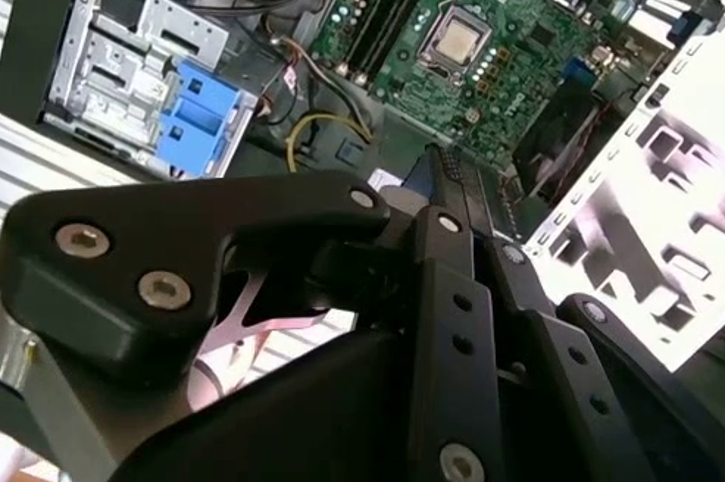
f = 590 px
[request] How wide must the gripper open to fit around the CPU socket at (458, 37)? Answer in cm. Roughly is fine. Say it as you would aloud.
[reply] Five centimetres
